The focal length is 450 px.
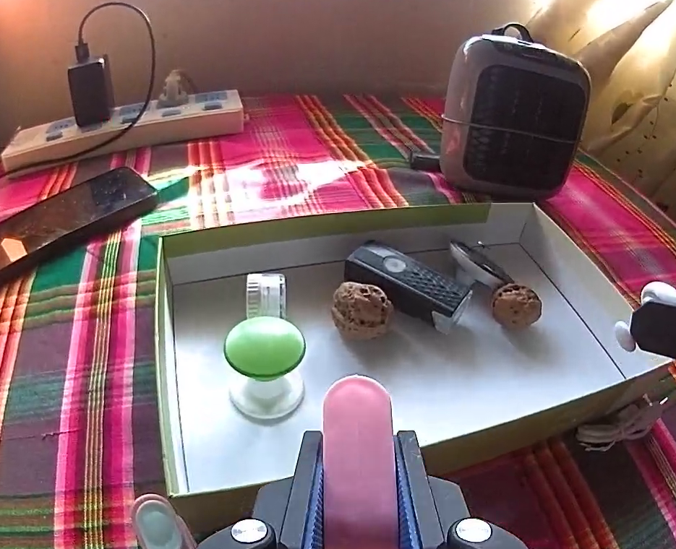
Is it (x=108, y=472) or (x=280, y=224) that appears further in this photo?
(x=280, y=224)

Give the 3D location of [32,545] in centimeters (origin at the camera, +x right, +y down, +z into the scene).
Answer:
(-13.0, 10.6, 12.6)

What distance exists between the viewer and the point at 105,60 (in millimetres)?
363

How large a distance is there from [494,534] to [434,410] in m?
0.13

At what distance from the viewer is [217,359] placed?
0.21 meters

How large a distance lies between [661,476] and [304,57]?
22.41 inches

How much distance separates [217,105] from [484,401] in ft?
1.19

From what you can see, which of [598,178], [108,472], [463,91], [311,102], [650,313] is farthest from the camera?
[311,102]

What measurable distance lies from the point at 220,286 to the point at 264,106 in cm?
32.0

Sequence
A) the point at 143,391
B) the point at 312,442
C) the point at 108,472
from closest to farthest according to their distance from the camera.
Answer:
1. the point at 312,442
2. the point at 108,472
3. the point at 143,391

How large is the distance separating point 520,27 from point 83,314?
39.8 cm

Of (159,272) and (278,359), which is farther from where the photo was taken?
(159,272)

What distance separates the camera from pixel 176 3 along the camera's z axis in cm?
44.9

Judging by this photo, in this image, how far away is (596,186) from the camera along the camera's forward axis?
16.99 inches

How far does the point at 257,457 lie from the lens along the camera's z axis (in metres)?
0.17

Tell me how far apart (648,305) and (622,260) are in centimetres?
22.7

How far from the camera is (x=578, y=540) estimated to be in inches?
5.77

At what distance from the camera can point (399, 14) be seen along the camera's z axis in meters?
0.52

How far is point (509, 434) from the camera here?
160 millimetres

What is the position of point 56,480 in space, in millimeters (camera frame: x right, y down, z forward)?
(-125, 85, 151)

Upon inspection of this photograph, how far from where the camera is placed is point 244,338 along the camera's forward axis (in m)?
0.18

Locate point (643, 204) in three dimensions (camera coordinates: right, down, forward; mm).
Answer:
(345, -91, 419)

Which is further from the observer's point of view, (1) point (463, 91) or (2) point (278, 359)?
(1) point (463, 91)
